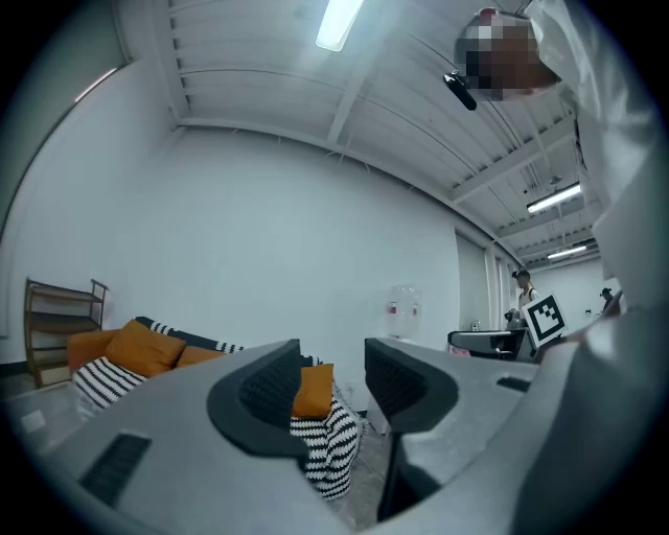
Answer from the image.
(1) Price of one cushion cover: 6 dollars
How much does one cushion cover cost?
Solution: 6 dollars
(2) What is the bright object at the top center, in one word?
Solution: Light
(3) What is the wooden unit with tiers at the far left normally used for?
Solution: It is normally used for holding or displaying items on its tiers.
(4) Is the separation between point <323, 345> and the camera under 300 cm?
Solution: Yes
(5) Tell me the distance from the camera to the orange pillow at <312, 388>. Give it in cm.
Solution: 76.4 cm
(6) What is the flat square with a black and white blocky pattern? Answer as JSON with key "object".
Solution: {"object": "fiducial marker"}
